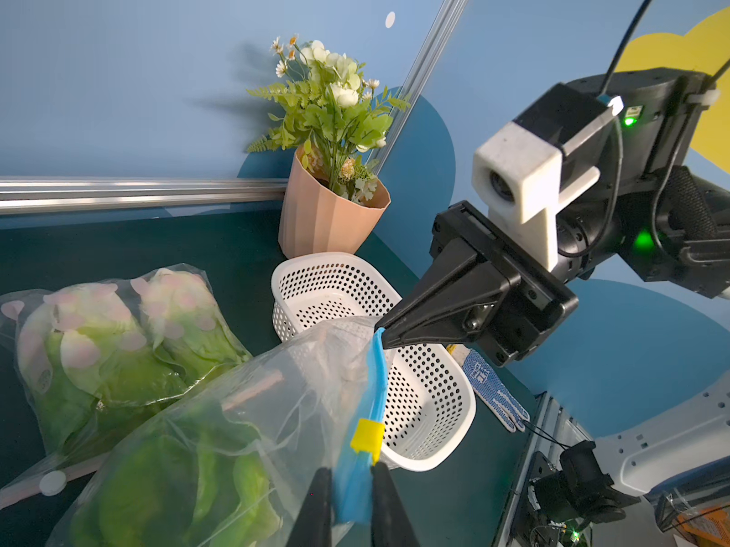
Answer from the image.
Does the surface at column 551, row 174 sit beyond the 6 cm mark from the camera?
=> Yes.
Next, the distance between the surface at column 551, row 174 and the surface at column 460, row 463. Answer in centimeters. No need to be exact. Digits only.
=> 50
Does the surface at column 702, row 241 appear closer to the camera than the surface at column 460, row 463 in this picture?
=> Yes.
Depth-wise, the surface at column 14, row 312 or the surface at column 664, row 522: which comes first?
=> surface at column 14, row 312
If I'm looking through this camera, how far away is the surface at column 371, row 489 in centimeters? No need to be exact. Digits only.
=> 8
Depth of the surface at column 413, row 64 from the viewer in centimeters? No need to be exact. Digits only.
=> 74
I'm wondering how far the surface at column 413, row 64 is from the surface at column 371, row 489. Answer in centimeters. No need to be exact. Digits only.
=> 83
